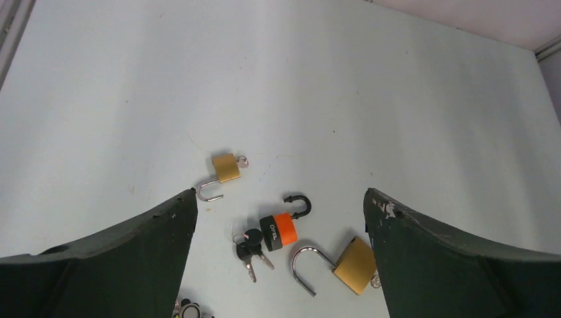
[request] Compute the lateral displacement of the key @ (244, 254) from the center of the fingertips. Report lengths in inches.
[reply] Close to 1.9 inches left.
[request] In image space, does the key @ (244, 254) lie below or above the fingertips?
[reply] The key @ (244, 254) appears below the fingertips in the image.
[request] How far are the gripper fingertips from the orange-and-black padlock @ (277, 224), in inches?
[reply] About 9.7 inches.
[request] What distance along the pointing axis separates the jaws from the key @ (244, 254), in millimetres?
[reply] 63 millimetres from the fingertips.
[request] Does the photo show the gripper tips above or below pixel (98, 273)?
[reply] In the photo, the gripper tips are above pixel (98, 273).
